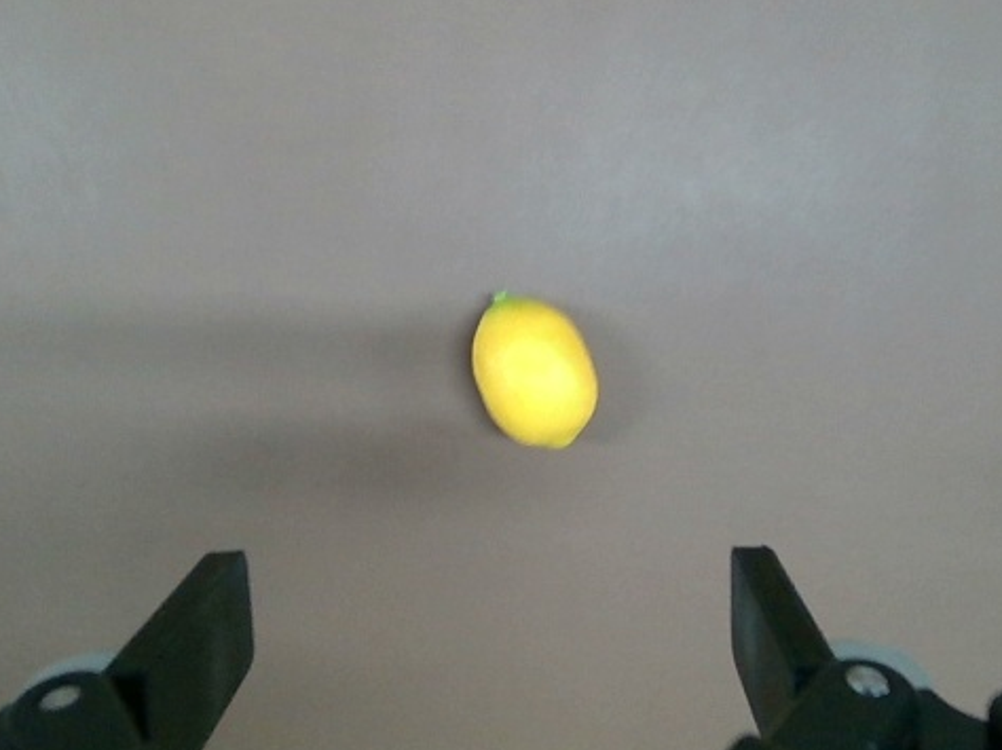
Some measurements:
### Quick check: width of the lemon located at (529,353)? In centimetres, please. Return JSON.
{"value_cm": 6.9}

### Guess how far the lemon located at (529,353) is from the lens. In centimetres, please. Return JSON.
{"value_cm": 43.7}

